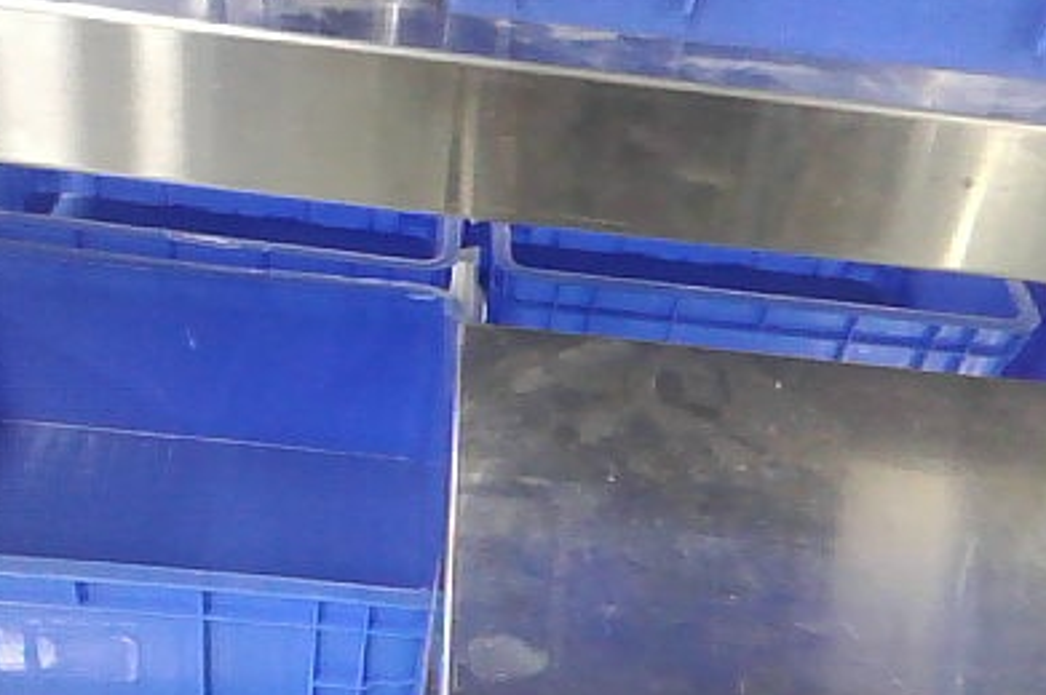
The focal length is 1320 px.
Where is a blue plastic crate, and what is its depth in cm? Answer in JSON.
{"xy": [555, 279], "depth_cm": 99.1}
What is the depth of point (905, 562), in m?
0.438
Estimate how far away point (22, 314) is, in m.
1.004
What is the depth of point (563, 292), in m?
0.997
